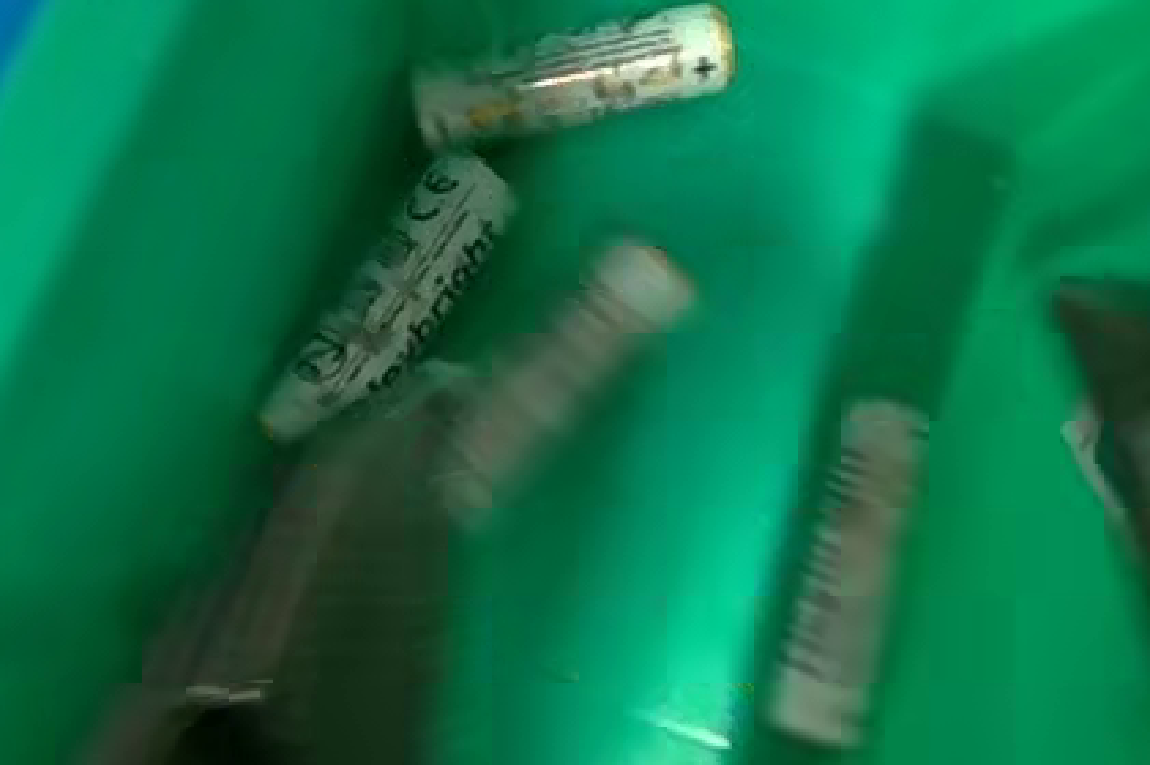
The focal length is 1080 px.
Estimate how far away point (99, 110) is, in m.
0.091
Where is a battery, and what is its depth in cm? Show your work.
Position in the image: (577, 77)
Endpoints: (420, 112), (732, 43)
Span in pixels = √((732 - 420)² + (112 - 43)²) = 320 px
True span ≈ 5.2 cm
Depth = focal length × true span / span in pixels = 1080 × 5.2 / 320 = 17.6 cm
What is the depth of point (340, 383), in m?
0.162
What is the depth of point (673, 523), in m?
0.175
